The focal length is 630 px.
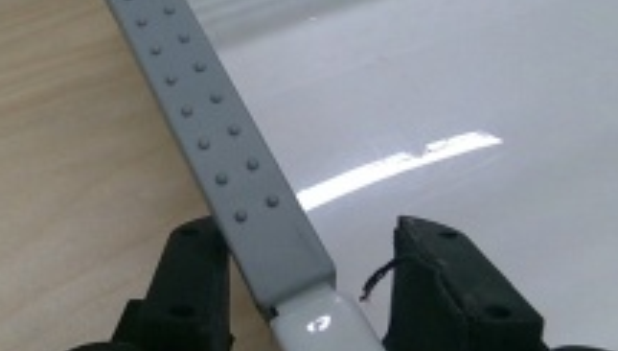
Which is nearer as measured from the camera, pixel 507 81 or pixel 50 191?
pixel 50 191

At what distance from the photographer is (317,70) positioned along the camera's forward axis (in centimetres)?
20.2

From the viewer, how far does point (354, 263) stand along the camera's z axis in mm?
170

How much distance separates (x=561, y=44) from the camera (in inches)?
8.31

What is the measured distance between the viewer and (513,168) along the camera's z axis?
7.36 inches

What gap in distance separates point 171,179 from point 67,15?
0.237 ft

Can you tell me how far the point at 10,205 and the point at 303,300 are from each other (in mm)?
116

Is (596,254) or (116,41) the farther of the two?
(116,41)

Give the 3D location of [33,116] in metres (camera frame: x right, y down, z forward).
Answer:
(-0.083, -0.018, 0.184)

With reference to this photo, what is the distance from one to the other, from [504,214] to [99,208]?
11.4 cm

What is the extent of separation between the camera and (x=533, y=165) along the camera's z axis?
0.188 meters

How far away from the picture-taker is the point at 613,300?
0.170 metres

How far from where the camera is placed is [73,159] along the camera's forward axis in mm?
177

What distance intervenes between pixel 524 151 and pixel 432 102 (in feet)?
0.100

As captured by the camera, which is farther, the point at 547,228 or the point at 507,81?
the point at 507,81

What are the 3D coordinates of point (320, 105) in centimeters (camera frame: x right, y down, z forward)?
(0.3, -2.1, 19.5)

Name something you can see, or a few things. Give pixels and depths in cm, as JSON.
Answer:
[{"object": "grey dimpled strip", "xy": [208, 110], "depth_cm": 10.1}]

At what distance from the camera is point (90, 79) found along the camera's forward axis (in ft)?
0.632
